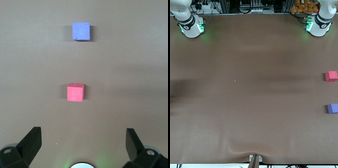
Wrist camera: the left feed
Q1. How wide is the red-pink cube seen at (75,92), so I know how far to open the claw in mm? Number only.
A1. 66

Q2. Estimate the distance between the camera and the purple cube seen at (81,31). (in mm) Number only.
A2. 514

